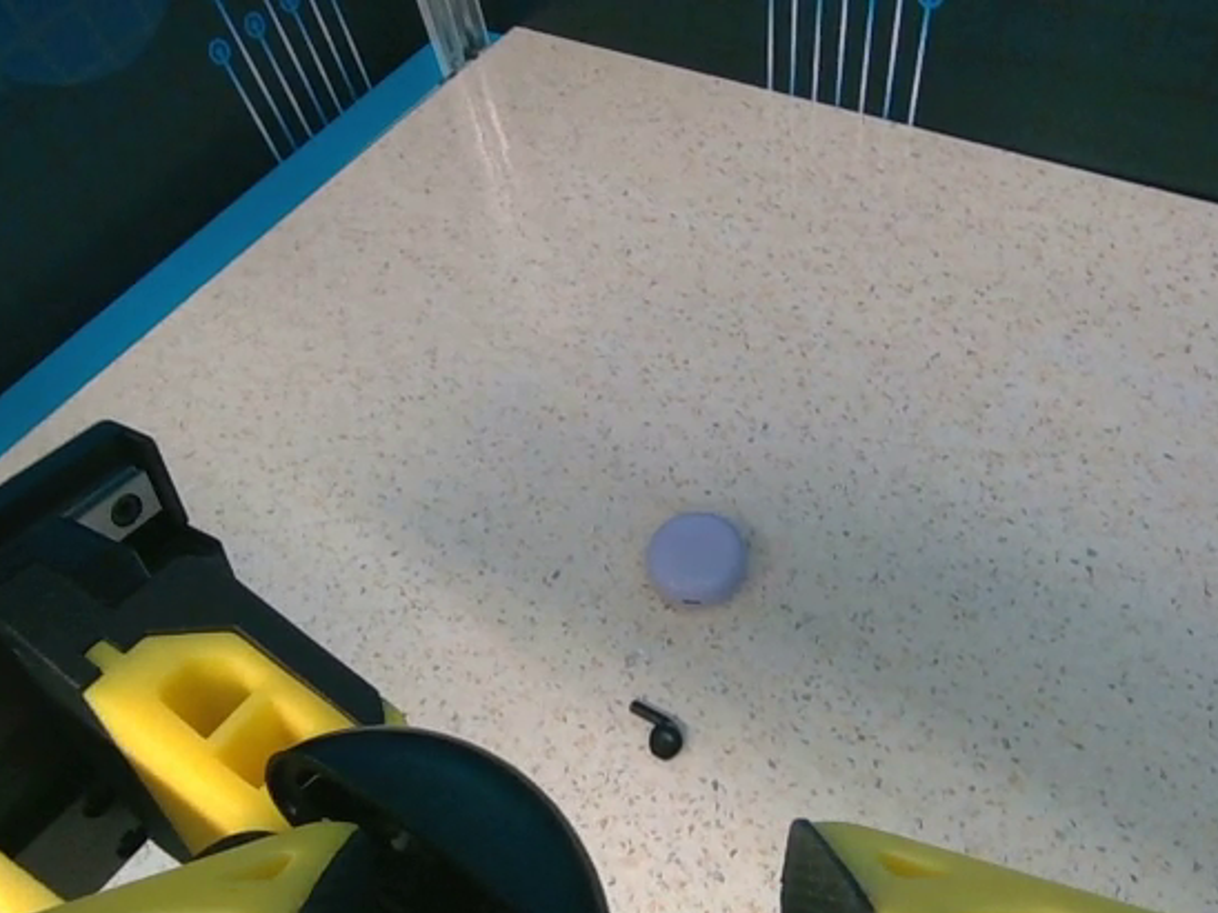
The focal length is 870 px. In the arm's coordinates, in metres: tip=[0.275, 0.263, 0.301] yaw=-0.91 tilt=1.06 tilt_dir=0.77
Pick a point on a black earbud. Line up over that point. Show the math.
Black earbud: at (663, 743)
Where the gripper would land: (579, 866)
Gap right in the picture ≈ -0.014 m (measured parallel to the ground, though from here the point appears right of the landing spot)
Gap up in the picture ≈ 0.119 m
Picture right, in the arm's axes = (cos(yaw), sin(yaw)) = (cos(-0.91), sin(-0.91)) = (0.614, -0.790)
Picture up, in the arm's axes = (-sin(yaw), cos(yaw)) = (0.790, 0.614)
Move = gap right · picture right + gap up · picture up = -0.014 · (0.614, -0.790) + 0.119 · (0.790, 0.614) = (0.085, 0.084) m
New position = tip + move = (0.275, 0.263) + (0.085, 0.084) = (0.360, 0.347) m
Length of the move = √(0.085² + 0.084²) = 0.120 m
Lined up before the move (within 0.02 m)? 0.120 ≥ 0.02, so no
